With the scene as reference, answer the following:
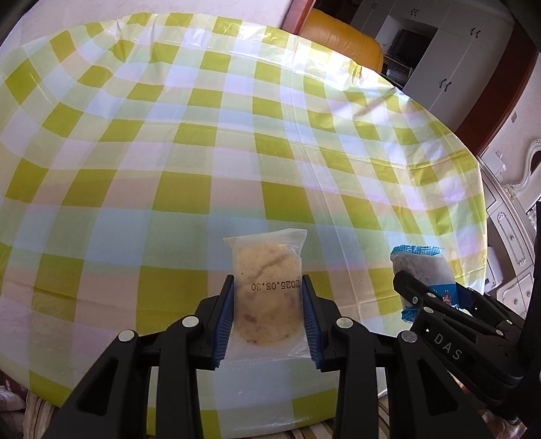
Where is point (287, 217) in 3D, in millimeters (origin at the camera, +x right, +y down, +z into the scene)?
(18, -2, 230)

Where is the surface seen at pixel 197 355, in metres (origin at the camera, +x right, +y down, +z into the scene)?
(-0.024, 0.045, 0.059)

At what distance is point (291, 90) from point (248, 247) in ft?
1.34

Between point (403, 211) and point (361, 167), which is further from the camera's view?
point (361, 167)

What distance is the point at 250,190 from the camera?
0.782 feet

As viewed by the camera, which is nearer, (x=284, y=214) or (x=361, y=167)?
(x=284, y=214)

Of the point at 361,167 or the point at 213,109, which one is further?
the point at 361,167

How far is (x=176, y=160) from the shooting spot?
0.759ft

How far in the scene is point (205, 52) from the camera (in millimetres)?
334

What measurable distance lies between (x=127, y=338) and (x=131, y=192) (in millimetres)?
172

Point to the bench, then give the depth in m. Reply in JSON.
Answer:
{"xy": [183, 142], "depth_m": 0.254}

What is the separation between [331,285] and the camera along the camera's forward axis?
0.20m

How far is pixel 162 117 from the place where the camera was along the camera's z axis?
27.3 cm

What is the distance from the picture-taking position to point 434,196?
35.8cm

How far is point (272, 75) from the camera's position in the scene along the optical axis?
1.281 feet

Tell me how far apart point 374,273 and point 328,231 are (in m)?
0.07

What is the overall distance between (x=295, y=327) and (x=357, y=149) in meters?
0.38

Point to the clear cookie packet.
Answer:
(265, 293)

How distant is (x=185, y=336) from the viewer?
6.4 centimetres
